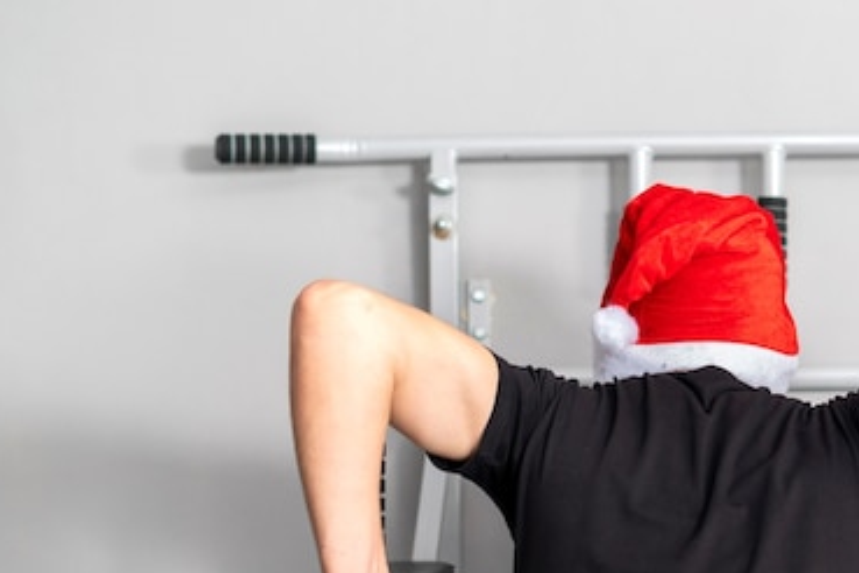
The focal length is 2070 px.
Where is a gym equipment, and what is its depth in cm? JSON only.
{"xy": [774, 194], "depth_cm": 242.3}
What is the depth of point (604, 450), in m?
1.84
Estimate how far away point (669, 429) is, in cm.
185.1
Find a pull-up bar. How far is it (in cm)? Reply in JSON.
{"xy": [711, 145], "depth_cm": 245.2}
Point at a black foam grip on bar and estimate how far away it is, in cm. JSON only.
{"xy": [266, 150], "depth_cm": 245.9}
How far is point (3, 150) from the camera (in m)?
2.57
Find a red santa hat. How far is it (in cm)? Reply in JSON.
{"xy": [697, 292], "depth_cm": 197.8}
